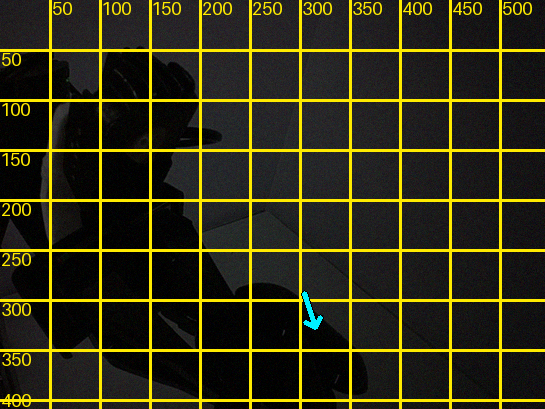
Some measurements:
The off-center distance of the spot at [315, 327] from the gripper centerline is 1.9 centimeters to the right.
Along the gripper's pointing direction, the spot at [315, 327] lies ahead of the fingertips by 1.0 centimeters.
